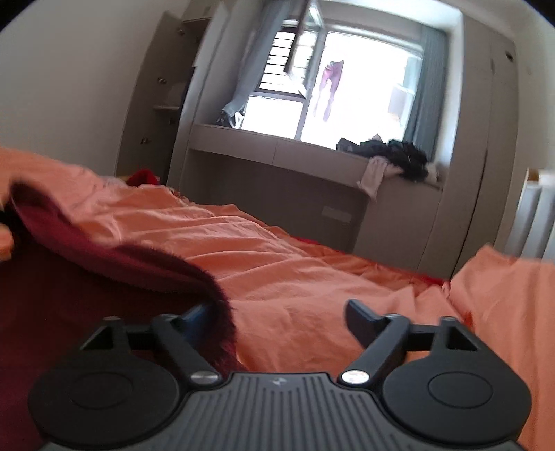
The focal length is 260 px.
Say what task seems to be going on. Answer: Possibly making a bed or handling bedding
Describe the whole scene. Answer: A large, rumpled orange cloth is spread across a room, with a dark red shape, partly blurred, on the left. Two black gripper fingers show at the bottom. Behind the cloth are a bright window with grey curtains, a ledge with dark and pale cloth on it, and tall pale furniture or panels.
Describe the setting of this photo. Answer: It looks like a bedroom with a bright window and curtains.
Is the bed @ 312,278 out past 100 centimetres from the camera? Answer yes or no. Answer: No.
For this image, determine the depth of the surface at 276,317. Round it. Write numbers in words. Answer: Twenty-eight centimetres.
